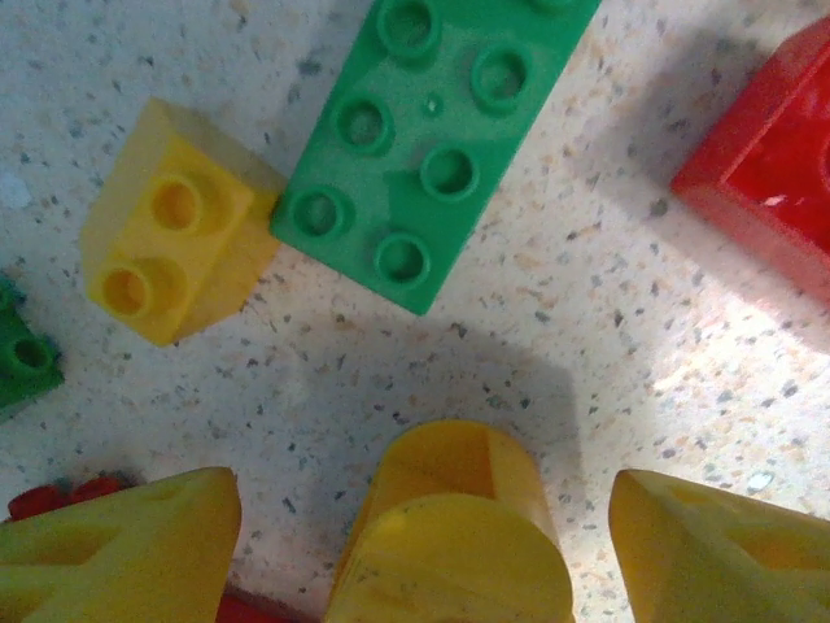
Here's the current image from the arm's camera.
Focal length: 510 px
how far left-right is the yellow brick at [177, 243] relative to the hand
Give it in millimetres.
Left: 39 millimetres
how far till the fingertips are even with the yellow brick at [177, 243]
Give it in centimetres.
Approx. 0.8 centimetres
